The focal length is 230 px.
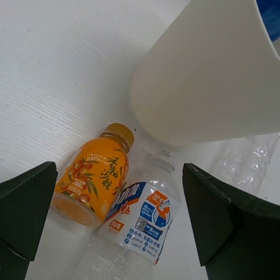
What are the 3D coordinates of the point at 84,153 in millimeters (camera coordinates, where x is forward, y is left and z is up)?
(235, 57, -14)

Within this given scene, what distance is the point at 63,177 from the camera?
21.6cm

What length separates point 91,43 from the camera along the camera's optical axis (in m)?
0.32

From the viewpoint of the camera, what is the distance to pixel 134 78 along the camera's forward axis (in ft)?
1.11

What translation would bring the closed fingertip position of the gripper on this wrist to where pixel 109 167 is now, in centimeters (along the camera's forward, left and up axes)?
(8.3, 1.7, -1.0)

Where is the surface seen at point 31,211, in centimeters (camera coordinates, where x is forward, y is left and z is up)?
(11.1, 5.4, -3.6)

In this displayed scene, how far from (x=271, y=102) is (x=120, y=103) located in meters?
0.20

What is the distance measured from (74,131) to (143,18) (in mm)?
229

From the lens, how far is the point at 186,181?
0.14 metres

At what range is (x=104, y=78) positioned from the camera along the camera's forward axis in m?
0.32

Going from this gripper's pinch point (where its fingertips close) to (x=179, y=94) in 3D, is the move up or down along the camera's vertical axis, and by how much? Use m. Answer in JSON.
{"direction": "up", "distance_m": 0.066}

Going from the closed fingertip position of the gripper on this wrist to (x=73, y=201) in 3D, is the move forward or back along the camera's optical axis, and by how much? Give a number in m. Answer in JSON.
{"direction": "forward", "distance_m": 0.056}

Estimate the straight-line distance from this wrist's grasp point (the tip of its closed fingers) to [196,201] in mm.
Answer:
54

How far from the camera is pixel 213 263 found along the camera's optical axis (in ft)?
0.32

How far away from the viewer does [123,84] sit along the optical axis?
33.6cm

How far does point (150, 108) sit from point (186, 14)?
11.7 cm

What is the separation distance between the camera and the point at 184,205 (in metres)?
0.35

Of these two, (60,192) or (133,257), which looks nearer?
(60,192)

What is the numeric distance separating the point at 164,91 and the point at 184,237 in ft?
0.71

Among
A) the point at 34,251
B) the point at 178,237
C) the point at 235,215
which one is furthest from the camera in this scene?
the point at 178,237

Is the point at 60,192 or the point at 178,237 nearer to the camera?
the point at 60,192

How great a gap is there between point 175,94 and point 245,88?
0.08m

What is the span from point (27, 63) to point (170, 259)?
0.32 meters

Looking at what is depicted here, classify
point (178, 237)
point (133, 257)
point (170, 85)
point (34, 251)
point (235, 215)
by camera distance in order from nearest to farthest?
point (235, 215)
point (34, 251)
point (133, 257)
point (170, 85)
point (178, 237)

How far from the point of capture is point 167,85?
0.26m

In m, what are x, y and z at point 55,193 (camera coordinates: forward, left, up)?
(0.210, 0.080, -0.050)
